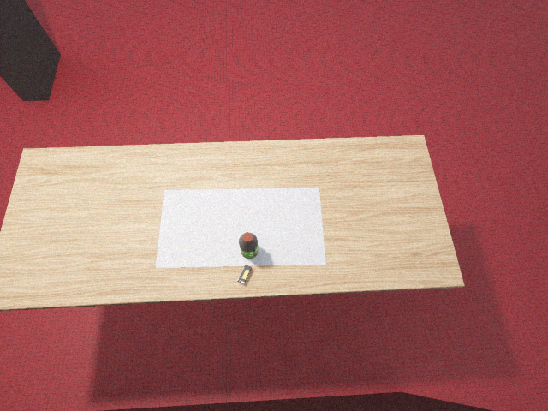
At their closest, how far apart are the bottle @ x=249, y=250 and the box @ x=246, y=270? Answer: 0.9 inches.
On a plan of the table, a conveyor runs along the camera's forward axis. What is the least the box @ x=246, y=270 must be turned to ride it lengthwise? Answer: 21 degrees.
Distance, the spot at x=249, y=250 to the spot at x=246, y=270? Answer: 3.5 inches.
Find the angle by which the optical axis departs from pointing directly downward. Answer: 24 degrees.
